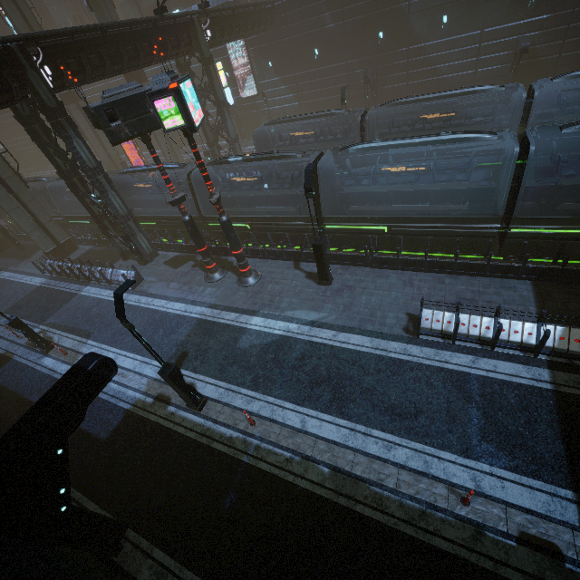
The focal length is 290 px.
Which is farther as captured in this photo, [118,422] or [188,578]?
[118,422]

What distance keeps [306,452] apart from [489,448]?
5208mm

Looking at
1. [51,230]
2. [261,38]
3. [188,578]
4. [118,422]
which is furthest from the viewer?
[261,38]

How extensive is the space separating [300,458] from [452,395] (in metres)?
5.28

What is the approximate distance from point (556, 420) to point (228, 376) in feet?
35.2

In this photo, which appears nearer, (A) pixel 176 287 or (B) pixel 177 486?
(B) pixel 177 486

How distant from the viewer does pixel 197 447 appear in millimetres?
10031

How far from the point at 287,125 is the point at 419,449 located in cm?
3880

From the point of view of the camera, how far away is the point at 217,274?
1711cm

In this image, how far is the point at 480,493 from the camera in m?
7.49

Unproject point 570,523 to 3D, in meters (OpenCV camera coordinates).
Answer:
(6.53, 5.43, 6.75)

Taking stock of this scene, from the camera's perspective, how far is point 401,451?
28.0 feet

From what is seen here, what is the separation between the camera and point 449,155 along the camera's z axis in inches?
677

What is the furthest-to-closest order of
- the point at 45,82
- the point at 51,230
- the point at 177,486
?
the point at 51,230
the point at 45,82
the point at 177,486

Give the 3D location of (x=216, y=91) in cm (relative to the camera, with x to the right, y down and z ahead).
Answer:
(-617, -1661, 2422)

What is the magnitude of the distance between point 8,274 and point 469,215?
34039 mm

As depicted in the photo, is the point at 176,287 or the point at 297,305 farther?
the point at 176,287

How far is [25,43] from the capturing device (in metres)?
14.0

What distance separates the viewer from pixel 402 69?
28828mm

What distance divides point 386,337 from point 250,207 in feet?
38.3

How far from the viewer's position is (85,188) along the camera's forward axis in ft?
60.9

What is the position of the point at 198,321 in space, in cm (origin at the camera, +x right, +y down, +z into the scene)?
(-464, 159, 1479)

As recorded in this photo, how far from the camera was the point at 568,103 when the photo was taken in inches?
596
